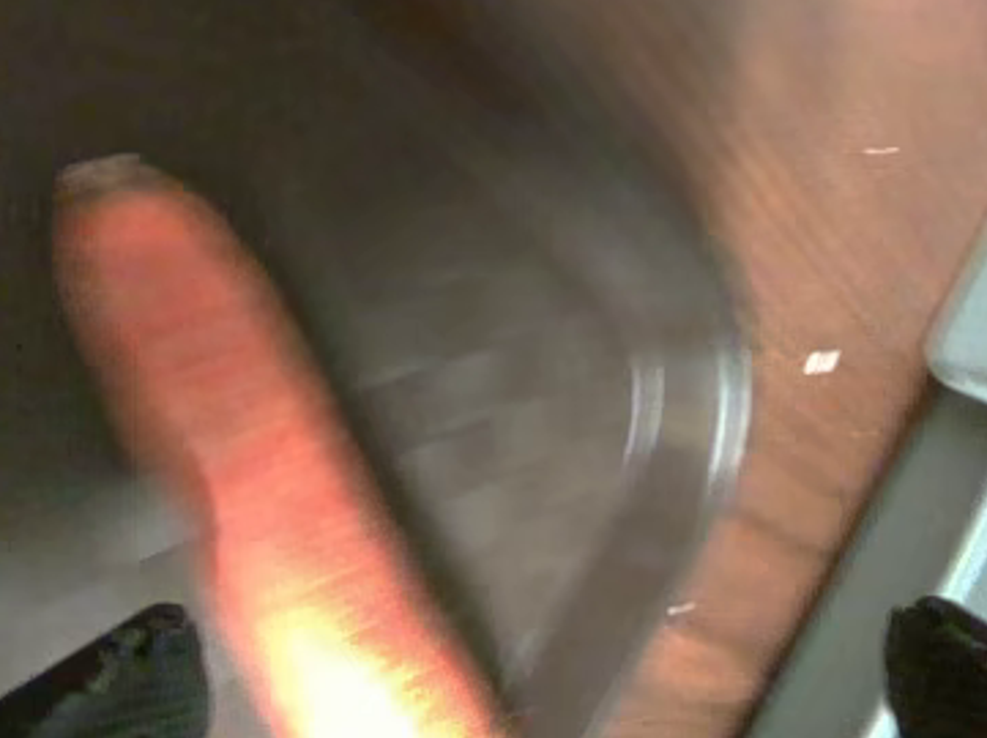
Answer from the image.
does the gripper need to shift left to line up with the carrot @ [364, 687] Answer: Yes
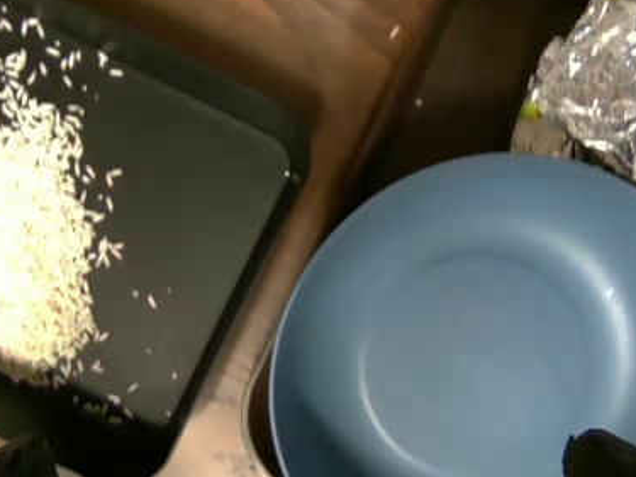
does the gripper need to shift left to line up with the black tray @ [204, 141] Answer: Yes
